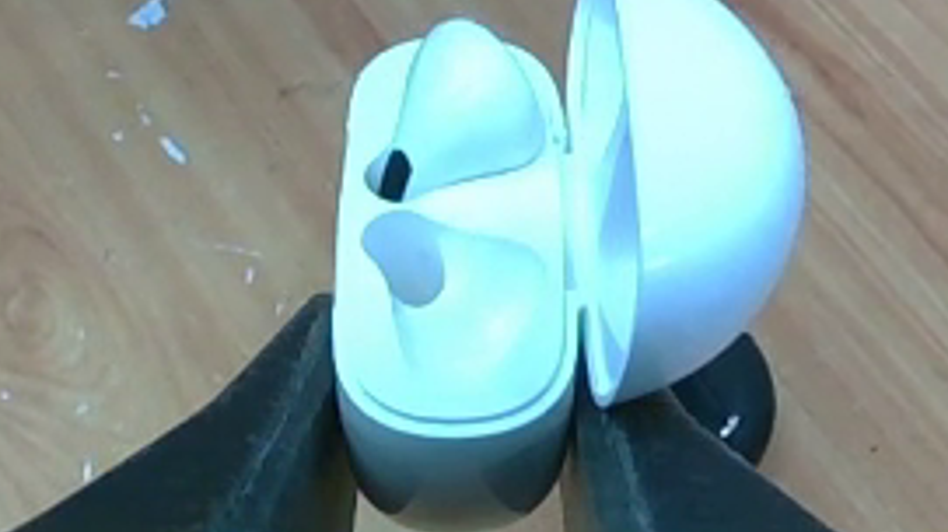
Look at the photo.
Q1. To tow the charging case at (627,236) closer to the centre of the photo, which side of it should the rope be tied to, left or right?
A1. left

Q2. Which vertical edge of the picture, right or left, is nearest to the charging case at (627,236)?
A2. right

